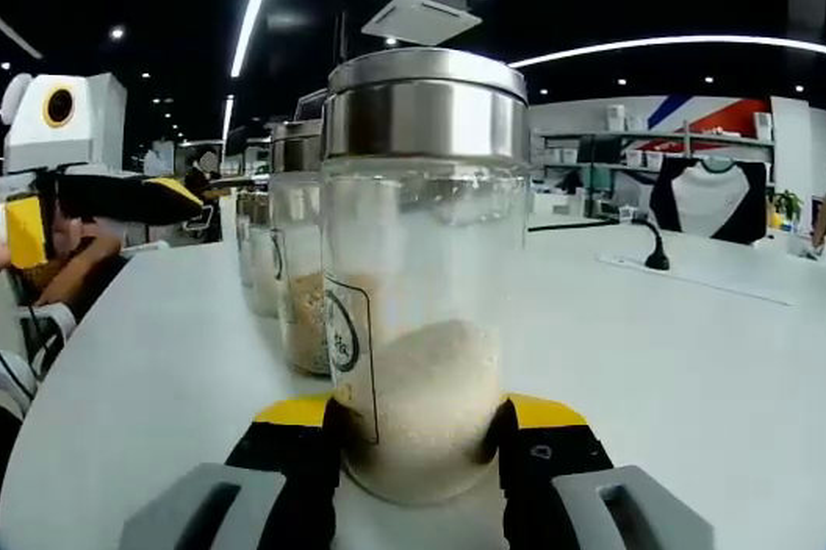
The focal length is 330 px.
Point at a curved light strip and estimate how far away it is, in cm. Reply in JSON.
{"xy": [588, 50], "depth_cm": 293.9}
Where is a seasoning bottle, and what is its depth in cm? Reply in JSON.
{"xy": [426, 132], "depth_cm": 6.3}
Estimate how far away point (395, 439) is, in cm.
7.7
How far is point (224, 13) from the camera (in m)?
2.52
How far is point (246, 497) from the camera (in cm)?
4.7
